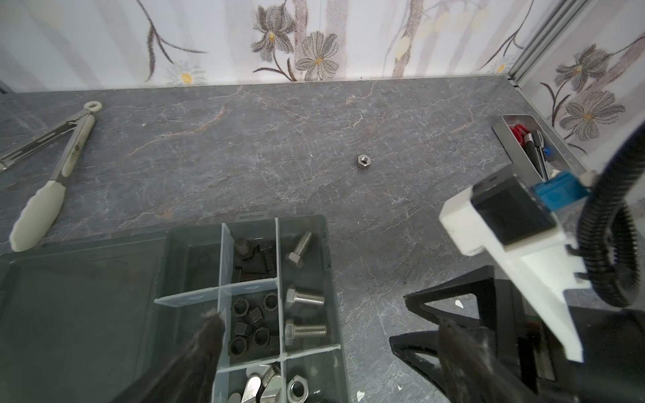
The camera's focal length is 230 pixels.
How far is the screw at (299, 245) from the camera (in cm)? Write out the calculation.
Actual size ≈ 4.4 cm
Opposite edges: (293, 264), (303, 234)
Size in pixels = √((303 − 293)² + (264 − 234)²) = 32 px
Depth = focal length × actual size ÷ size in pixels = 230 × 4.4 ÷ 32 = 31.6 cm
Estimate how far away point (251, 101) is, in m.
0.464
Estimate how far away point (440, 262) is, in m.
0.353
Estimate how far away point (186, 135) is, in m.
0.405
